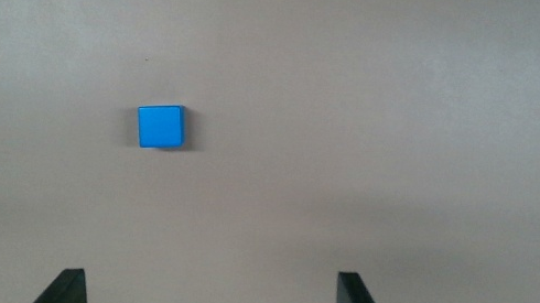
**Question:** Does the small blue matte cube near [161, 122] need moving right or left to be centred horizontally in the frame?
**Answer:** Right

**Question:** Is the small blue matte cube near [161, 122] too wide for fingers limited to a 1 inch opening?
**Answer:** Yes

